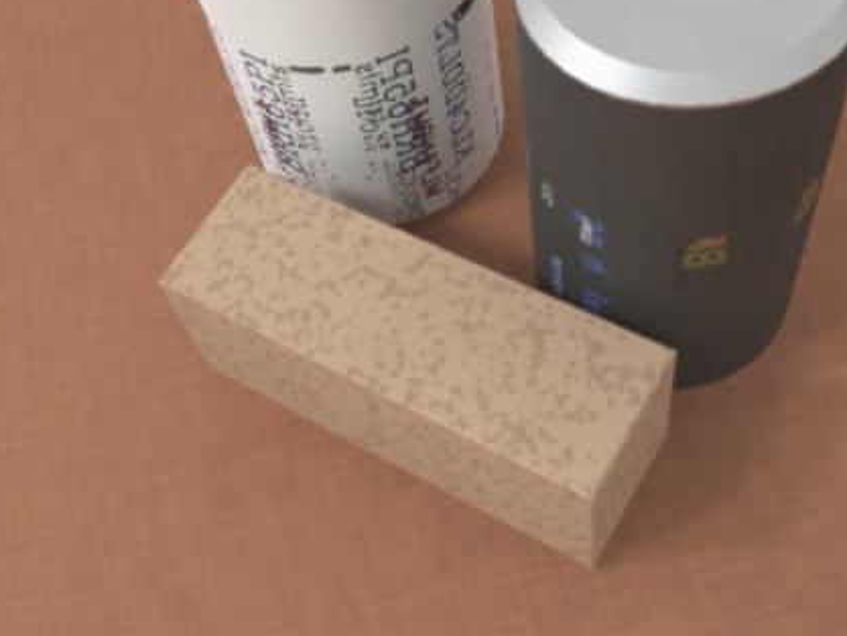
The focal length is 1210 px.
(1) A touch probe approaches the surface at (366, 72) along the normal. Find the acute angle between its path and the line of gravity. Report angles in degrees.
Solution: 90
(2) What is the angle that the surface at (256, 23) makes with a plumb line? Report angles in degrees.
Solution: 0
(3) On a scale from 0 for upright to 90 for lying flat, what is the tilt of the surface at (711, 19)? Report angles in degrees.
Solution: 90
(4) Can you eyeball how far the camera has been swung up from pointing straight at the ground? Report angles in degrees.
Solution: 30
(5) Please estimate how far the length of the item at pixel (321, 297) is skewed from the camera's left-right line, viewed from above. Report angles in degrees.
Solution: 31
